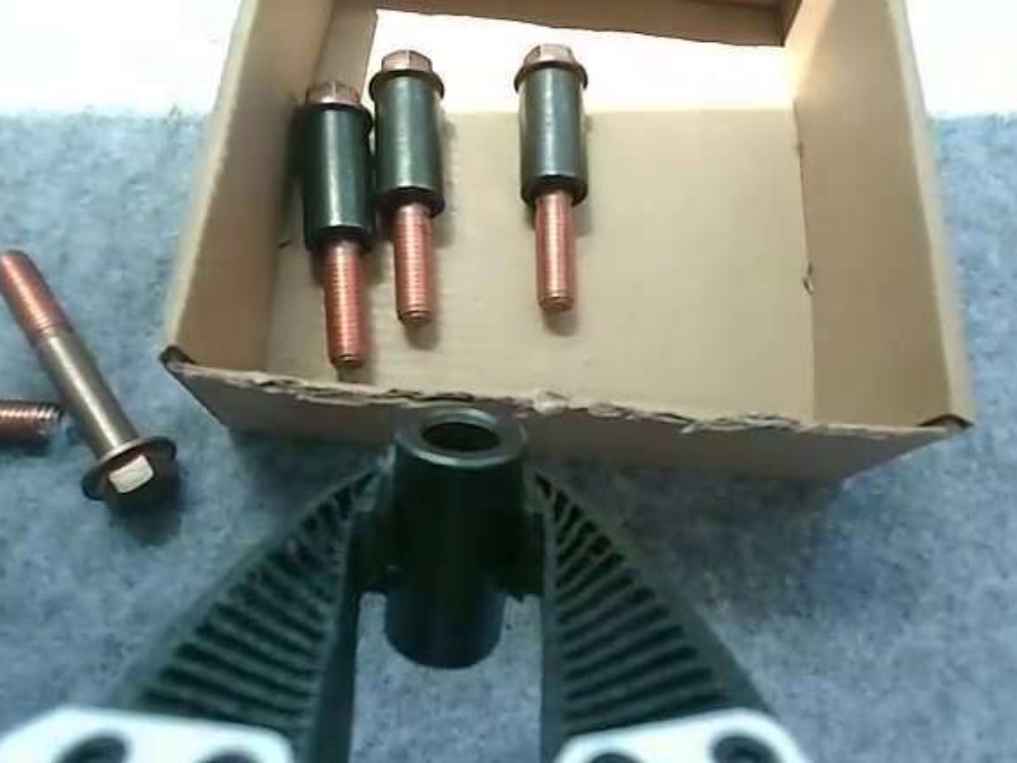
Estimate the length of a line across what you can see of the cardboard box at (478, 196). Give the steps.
Physical span: about 15.4 cm
Edges: (193, 196), (938, 196)
Apparent span = 938 - 193 = 745 px
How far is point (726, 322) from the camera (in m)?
0.21
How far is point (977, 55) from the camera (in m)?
0.26
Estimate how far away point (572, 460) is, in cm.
19.3
